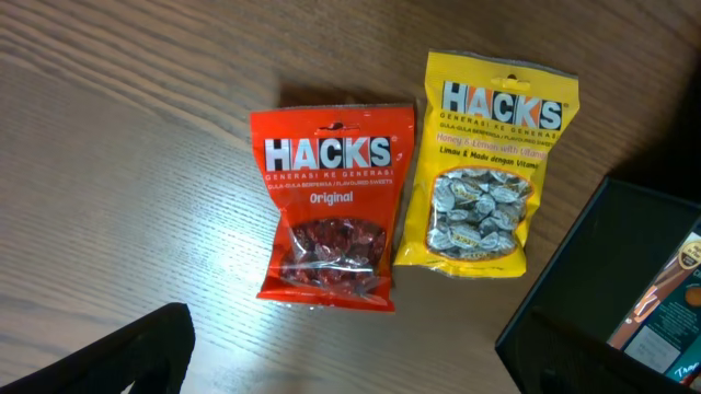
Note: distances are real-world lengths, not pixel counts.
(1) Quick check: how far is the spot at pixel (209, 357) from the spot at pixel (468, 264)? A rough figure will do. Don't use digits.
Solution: Ten inches.
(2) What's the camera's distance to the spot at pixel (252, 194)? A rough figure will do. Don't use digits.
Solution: Eleven inches.
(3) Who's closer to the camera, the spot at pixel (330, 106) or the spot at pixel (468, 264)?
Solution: The spot at pixel (330, 106).
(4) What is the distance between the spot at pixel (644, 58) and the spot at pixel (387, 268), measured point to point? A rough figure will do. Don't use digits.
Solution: Ten inches.
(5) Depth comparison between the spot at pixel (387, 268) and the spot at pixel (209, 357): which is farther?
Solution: The spot at pixel (209, 357).
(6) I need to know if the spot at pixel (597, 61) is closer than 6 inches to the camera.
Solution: No.
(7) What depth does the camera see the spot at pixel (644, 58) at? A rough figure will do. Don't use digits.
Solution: Ten inches.
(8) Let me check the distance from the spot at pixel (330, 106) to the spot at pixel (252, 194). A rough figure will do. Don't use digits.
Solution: Four inches.
